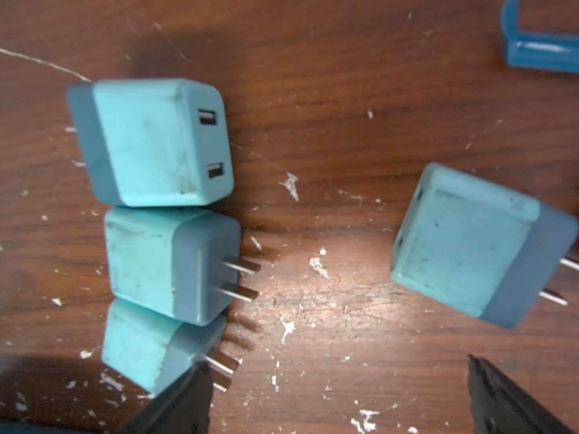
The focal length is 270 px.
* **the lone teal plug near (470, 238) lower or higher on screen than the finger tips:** higher
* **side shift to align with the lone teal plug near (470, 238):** 4 cm right
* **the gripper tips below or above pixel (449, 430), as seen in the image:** above
